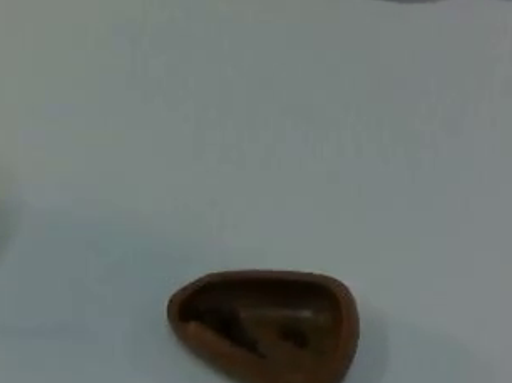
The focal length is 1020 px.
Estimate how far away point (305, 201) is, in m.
0.599
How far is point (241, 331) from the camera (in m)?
0.523
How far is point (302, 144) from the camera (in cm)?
63.6
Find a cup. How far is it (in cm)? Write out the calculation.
Pixel: (265, 331)
Endpoints: (178, 338), (358, 338)
Size in the image = 358 - 178 = 180 px
Real size: about 8.8 cm
Depth = focal length * real size / size in the image = 1020 * 8.8 / 180 = 49.9 cm
